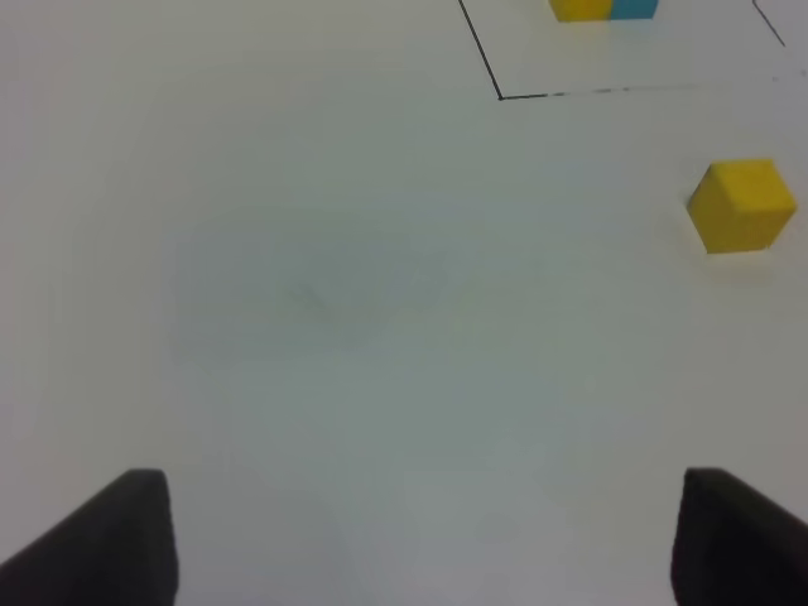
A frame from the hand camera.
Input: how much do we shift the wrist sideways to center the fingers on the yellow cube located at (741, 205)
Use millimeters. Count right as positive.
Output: +185
